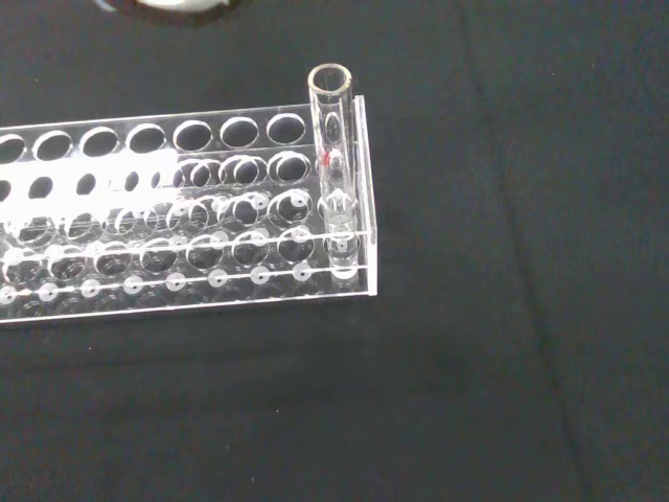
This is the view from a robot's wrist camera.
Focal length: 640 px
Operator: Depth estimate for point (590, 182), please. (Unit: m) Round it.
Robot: Roughly 0.38 metres.
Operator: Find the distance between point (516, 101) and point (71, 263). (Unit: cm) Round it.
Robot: Roughly 29 centimetres.
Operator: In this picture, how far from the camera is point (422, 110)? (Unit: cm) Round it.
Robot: Roughly 42 centimetres.
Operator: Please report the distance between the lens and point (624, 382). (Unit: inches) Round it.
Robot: Roughly 13 inches.
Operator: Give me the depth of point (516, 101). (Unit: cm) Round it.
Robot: Roughly 41 centimetres.
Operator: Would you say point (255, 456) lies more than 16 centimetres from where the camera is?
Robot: Yes.
